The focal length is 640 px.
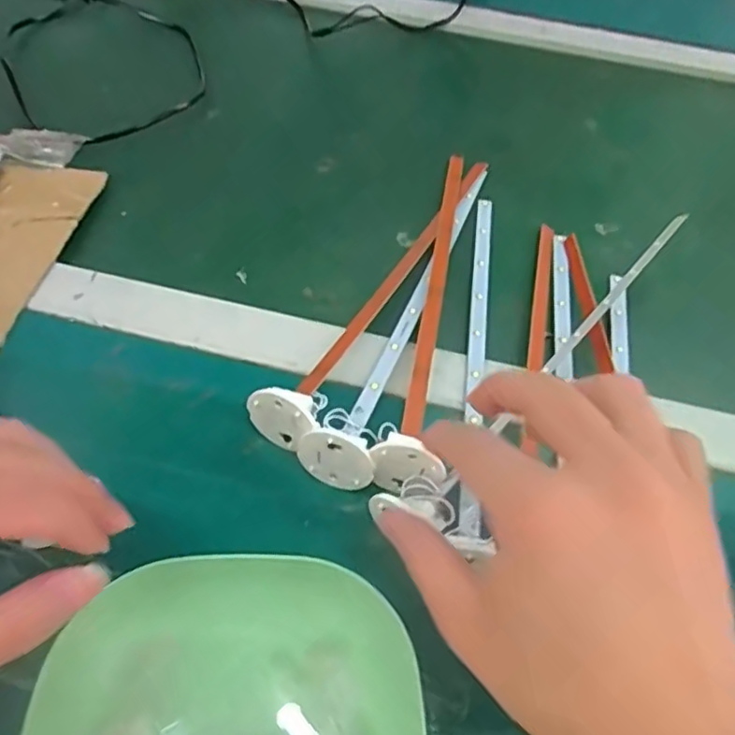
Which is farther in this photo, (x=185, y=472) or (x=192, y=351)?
(x=192, y=351)

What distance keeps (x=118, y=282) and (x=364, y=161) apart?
0.691 feet

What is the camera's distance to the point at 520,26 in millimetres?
648

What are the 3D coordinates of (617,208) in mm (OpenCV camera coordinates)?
(186, -118, 479)

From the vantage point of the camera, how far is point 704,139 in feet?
1.769

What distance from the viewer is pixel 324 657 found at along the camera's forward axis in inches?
10.62

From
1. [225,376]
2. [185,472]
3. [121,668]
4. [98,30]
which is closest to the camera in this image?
[121,668]

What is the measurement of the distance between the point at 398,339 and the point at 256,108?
0.886 feet

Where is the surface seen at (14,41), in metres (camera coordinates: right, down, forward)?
(-0.307, -0.284, 0.561)

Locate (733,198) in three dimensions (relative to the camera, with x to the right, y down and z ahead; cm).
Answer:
(28.1, -12.9, 49.4)

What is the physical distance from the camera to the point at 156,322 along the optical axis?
37.6 centimetres

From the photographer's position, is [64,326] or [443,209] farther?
[443,209]

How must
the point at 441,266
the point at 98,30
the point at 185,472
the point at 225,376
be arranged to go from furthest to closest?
the point at 98,30 → the point at 441,266 → the point at 225,376 → the point at 185,472

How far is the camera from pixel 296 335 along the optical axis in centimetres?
37.4

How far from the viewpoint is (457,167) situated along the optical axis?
0.494 metres

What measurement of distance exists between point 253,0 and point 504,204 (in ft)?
1.210

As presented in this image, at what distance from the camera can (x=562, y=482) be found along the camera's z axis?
0.635 feet

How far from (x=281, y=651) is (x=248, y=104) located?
0.425m

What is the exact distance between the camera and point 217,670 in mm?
265

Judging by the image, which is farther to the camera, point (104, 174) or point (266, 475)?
point (104, 174)

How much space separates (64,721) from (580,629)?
0.197 metres

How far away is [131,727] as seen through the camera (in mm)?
251

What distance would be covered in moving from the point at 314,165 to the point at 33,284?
8.48 inches
